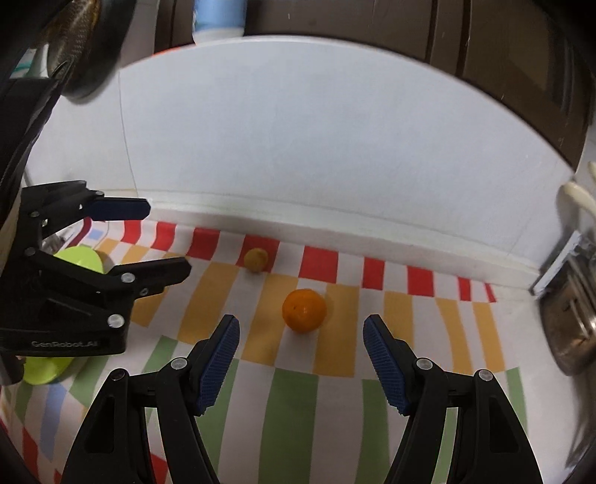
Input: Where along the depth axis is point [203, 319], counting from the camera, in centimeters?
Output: 21
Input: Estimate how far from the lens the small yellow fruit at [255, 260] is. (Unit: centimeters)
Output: 25
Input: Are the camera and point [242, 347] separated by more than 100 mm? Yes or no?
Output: yes
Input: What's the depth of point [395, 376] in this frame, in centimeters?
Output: 7
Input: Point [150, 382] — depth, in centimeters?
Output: 6
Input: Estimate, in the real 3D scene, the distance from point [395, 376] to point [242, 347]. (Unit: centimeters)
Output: 16
